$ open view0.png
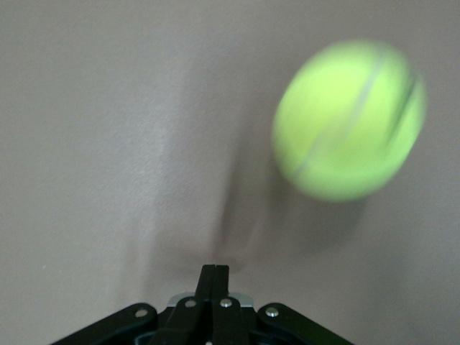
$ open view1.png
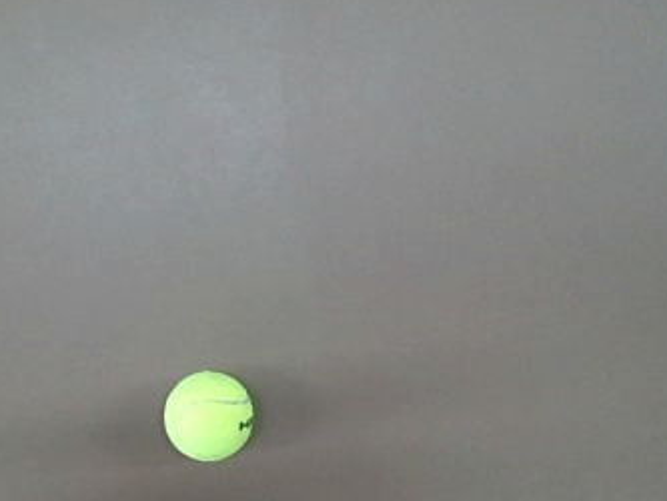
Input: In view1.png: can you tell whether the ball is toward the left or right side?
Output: Left.
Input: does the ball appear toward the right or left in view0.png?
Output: Right.
